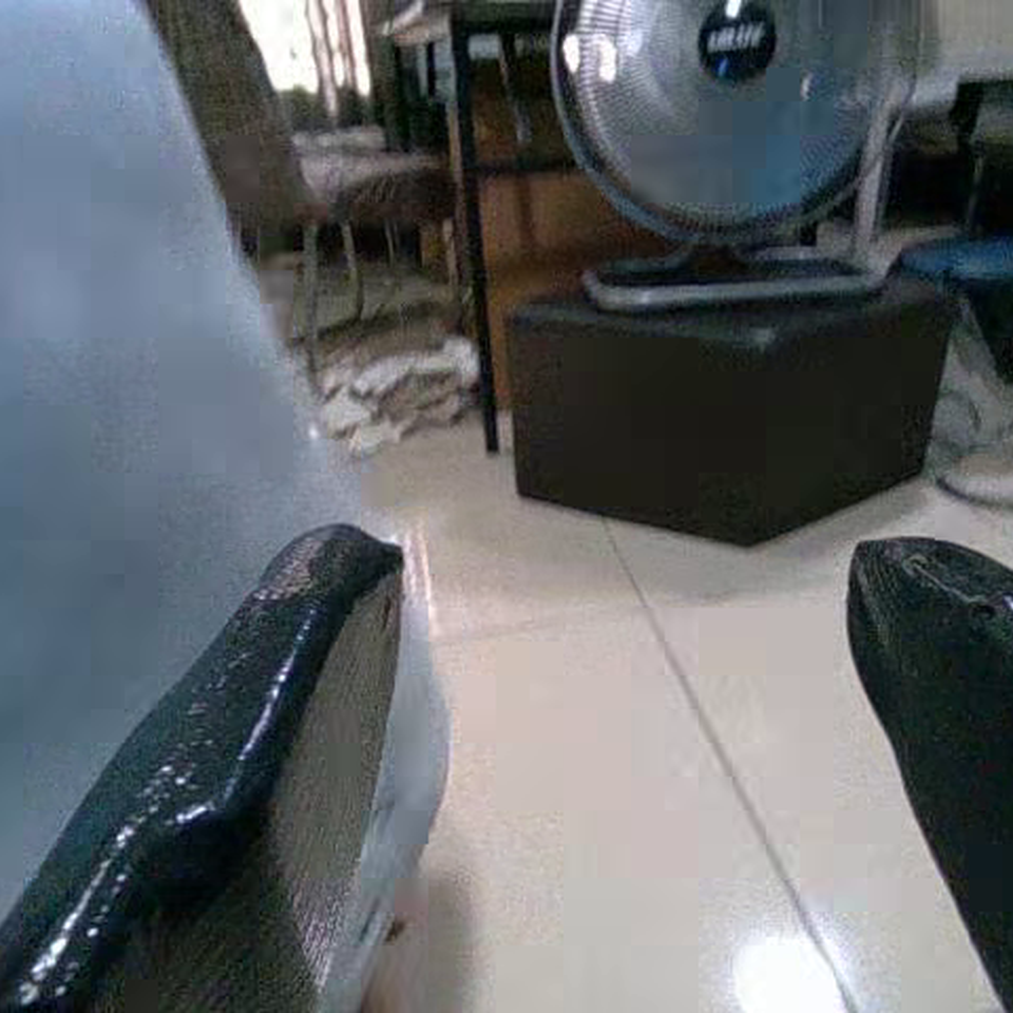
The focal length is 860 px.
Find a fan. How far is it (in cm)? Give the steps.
Pixel: (731, 96)
Edge pixels: (575, 155), (883, 155)
Apparent size = 883 - 575 = 308 px
Actual size: about 36.0 cm
Depth = focal length * actual size / apparent size = 860 * 36.0 / 308 = 100.5 cm
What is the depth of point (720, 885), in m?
0.695
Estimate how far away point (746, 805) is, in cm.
76.0
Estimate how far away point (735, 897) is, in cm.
68.4
